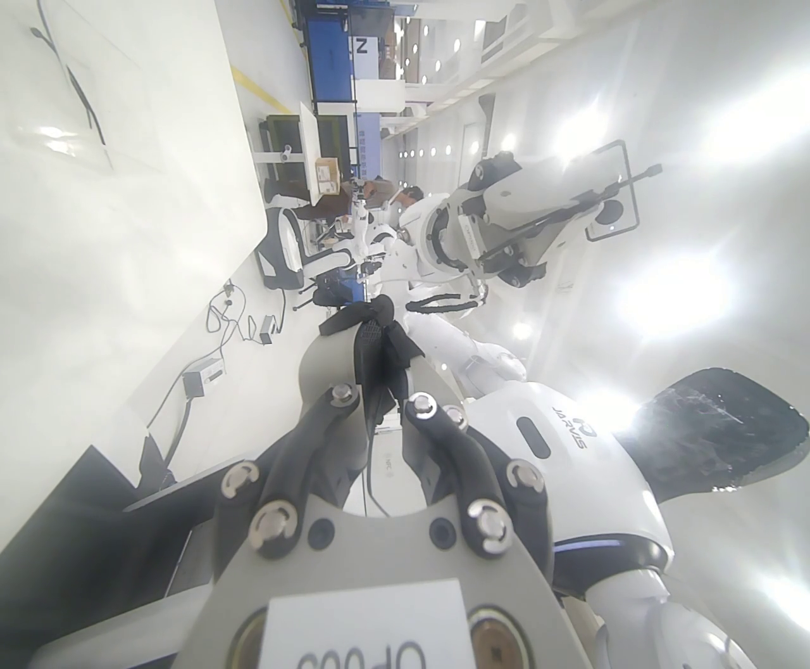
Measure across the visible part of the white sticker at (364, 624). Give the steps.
True size ≈ 3.4 cm
Edge pixels: (266, 624), (467, 624)
Size in the image = 467 - 266 = 201 px
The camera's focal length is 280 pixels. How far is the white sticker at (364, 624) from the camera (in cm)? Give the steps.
Depth = focal length · true size / size in the image = 280 · 3.4 / 201 = 4.7 cm
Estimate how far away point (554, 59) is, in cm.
421.9
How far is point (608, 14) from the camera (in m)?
3.548
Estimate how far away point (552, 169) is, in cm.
14.3
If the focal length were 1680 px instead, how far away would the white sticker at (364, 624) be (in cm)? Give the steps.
Depth = focal length · true size / size in the image = 1680 · 3.4 / 201 = 28.4 cm
